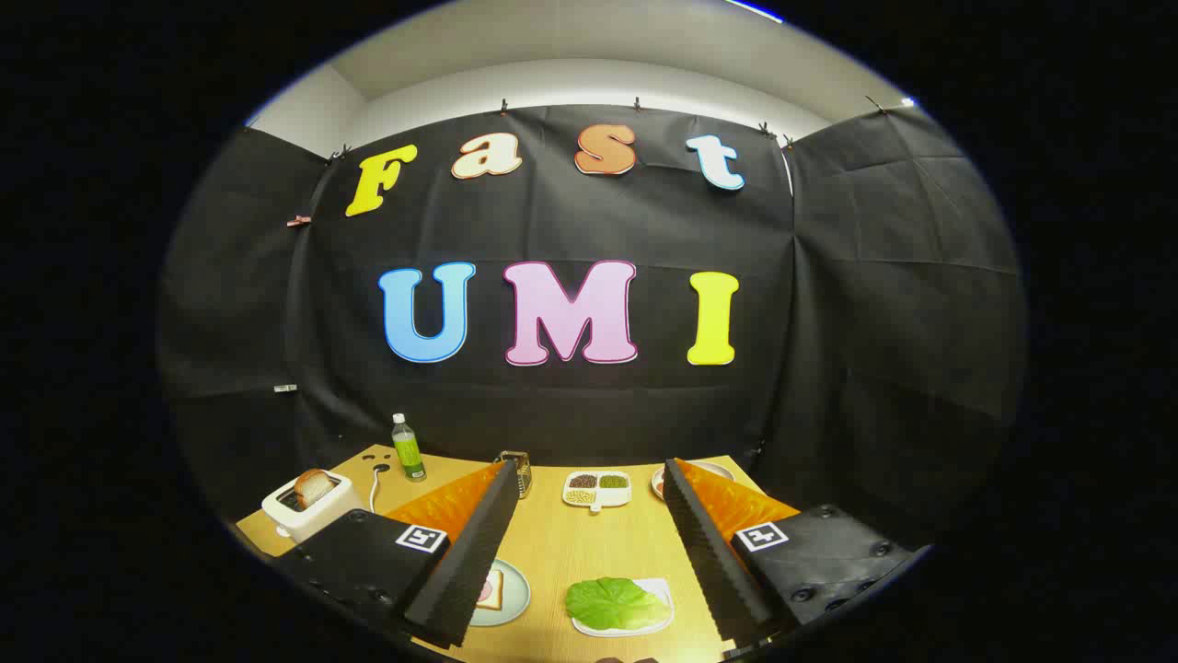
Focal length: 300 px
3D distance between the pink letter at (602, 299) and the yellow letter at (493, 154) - 27 in.
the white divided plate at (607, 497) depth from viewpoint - 24 in.
